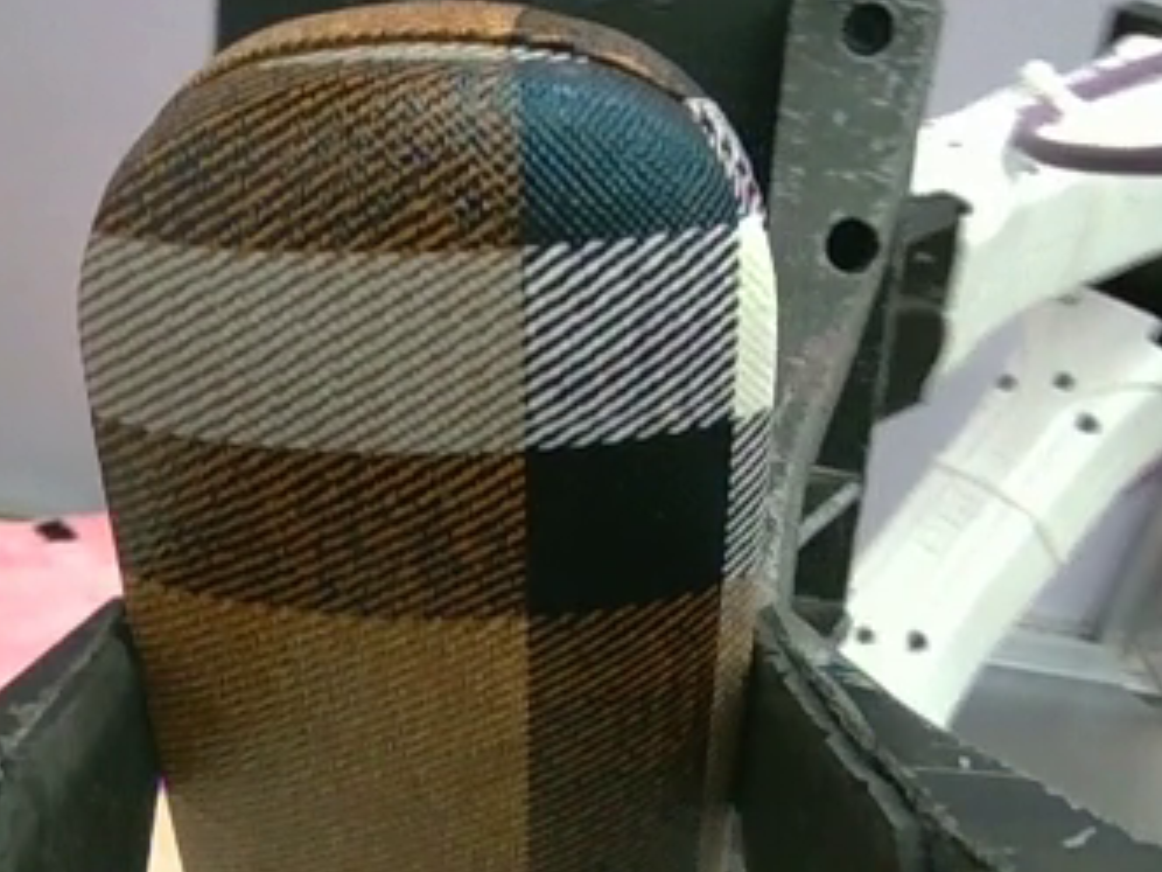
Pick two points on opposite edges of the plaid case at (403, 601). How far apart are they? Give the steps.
True size ≈ 5.7 cm
Edges: (139, 637), (760, 554)
Size in the image = √((760 − 139)² + (637 − 554)²) = 627 px
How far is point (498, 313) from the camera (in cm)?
10.8
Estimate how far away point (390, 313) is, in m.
0.108
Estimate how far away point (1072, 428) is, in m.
0.505
